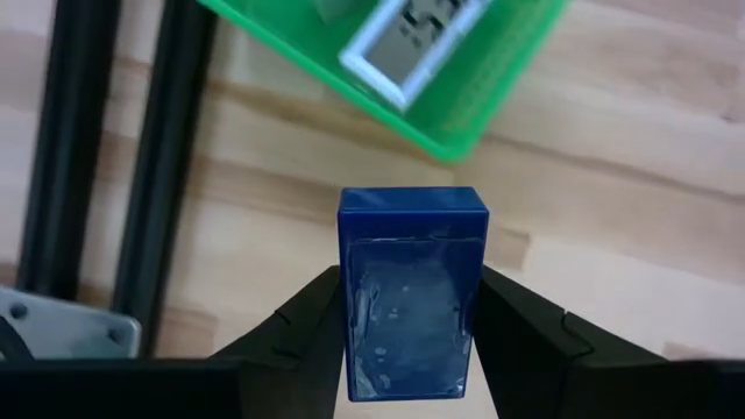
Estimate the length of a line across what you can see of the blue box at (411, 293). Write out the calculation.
Actual size ~ 3.0 cm
Edges: (345, 295), (475, 292)
Size in pixels = sqrt((475 - 345)**2 + (295 - 292)**2) = 130 px
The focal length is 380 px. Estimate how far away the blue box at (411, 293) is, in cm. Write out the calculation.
Distance = focal length * actual size / size in pixels = 380 * 3.0 / 130 = 8.8 cm
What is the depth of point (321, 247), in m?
0.219
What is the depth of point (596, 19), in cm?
20.2
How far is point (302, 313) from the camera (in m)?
0.074
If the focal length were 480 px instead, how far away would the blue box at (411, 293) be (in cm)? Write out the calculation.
Distance = focal length * actual size / size in pixels = 480 * 3.0 / 130 = 11.1 cm
